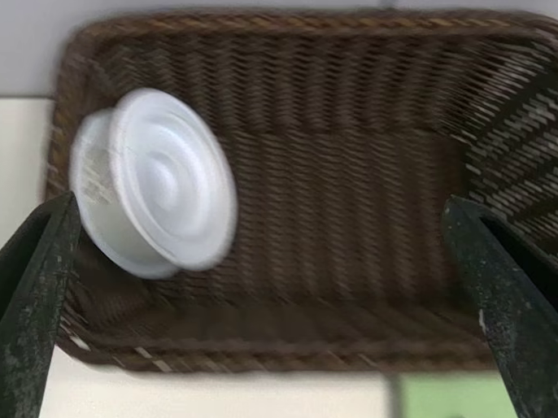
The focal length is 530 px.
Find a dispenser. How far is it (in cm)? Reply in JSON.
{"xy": [154, 180], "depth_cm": 31.8}
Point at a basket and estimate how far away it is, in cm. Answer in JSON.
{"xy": [516, 176], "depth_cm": 33.2}
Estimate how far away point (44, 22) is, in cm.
33.5
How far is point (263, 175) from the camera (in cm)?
38.5
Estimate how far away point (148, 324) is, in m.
0.30
